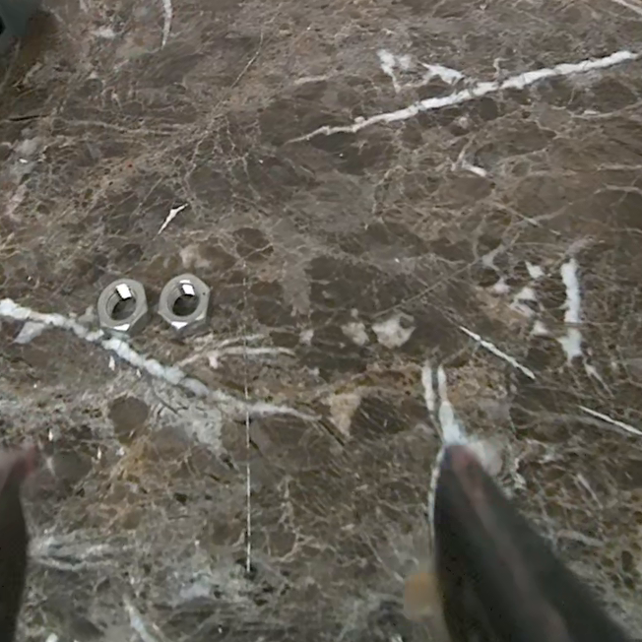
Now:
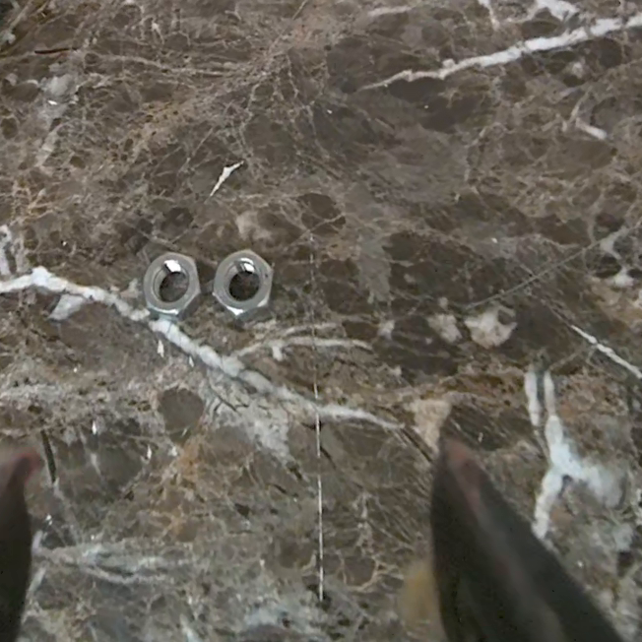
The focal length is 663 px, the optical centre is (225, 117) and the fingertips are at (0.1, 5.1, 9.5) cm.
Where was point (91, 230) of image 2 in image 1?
[53, 266]
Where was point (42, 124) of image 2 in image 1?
[13, 179]
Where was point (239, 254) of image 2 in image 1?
[180, 277]
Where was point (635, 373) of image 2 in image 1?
[512, 363]
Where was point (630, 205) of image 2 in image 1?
[506, 227]
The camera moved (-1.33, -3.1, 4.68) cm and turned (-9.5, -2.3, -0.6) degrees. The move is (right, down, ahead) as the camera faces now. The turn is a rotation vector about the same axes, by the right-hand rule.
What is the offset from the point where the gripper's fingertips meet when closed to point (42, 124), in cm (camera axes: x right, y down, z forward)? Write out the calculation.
In image 1: (13, 179)
Lens distortion: small, but non-square pixels can throw off triangulation
Estimated depth ~ 29.7 cm
Right of the camera = (x - centre x) * depth / focal length = (42 - 225) * 29.7 / 663 = -8.2 cm
Down from the camera = (y - centre y) * depth / focal length = (124 - 117) * 29.7 / 663 = 0.3 cm
Offset = (right, down, depth) - fingertips = (-8.2, 0.3, 29.7) - (0.1, 5.1, 9.5) = (-8.3, -4.8, 20.2) cm
Between the fingers? no
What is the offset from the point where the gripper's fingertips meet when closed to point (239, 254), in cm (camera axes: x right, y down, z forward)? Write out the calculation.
In image 1: (180, 277)
Lens distortion: small
With the camera's turn undone = (180, 277) rotated by (9.5, 2.3, 0.6) degrees = (206, 164)
Parallax in y = 164 - 254 = -90 px
Pixels from centre = 164 - 117 = 47 px
Depth = (focal length * move down - pixels from centre * move ahead) / parallax = (663 * (-3.1) - 47 * 4.68) / (-90) = (-2055.3 - 219.96) / (-90) = -2275.26 / (-90) = 25.3 cm
Right of the camera ~ 0.5 cm
Down from the camera ~ 4.9 cm
Offset = (right, down, depth) - fingertips = (0.5, 4.9, 25.3) - (0.1, 5.1, 9.5) = (0.4, -0.2, 15.8) cm
Between the fingers? no
